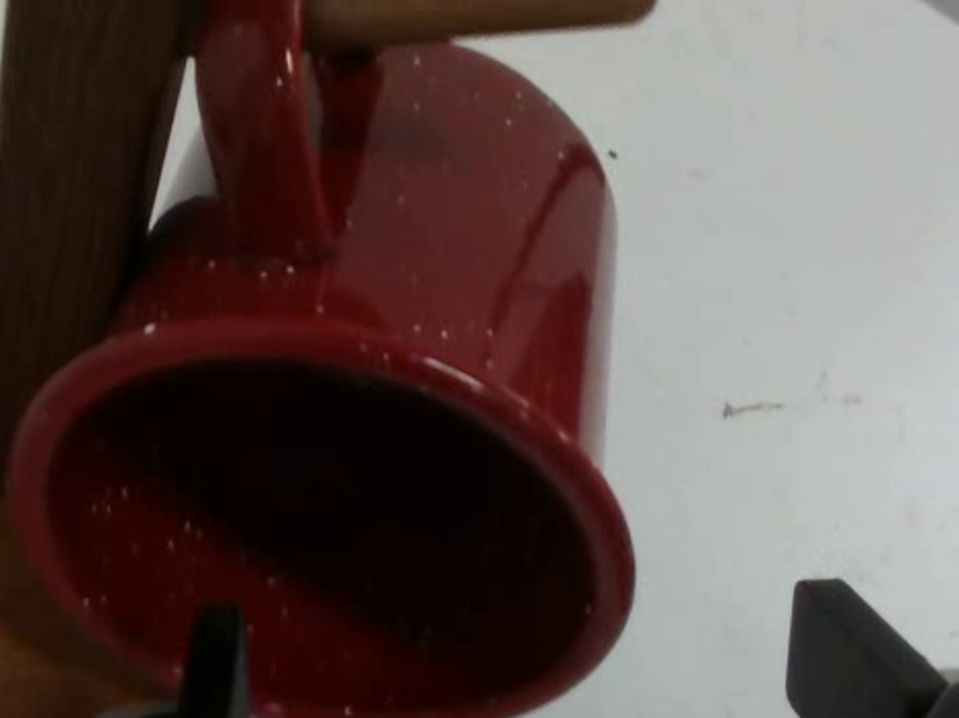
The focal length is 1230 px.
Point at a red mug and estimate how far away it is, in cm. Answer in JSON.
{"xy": [329, 427], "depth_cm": 24.9}
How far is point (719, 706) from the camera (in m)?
0.296
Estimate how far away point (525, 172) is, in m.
0.203
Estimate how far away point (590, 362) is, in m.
0.187
